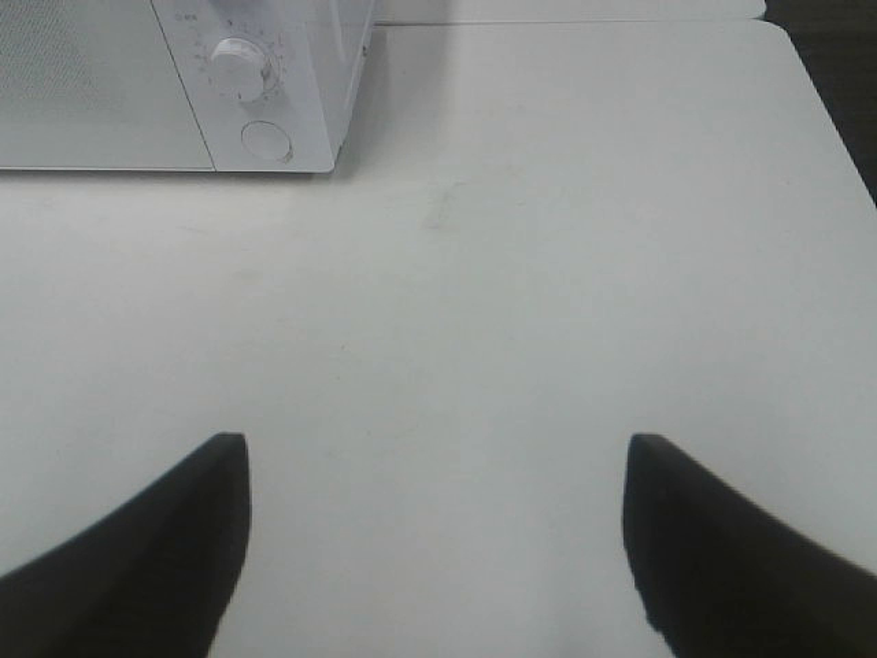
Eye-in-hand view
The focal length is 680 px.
Input: Tell me the x, y and z of the round button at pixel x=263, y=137 as seen from the camera, in mm, with x right, y up, z backward.
Output: (-127, 121, -501)
